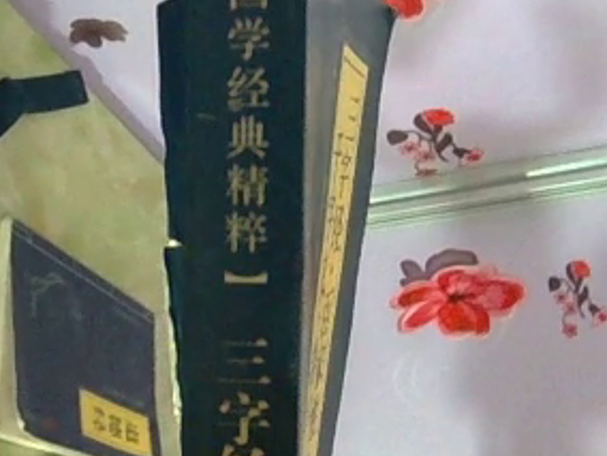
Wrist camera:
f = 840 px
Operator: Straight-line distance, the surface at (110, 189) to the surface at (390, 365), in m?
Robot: 0.313 meters
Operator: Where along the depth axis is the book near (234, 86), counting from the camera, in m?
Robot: 0.062 meters
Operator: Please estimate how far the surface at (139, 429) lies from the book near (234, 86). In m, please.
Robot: 0.556 meters
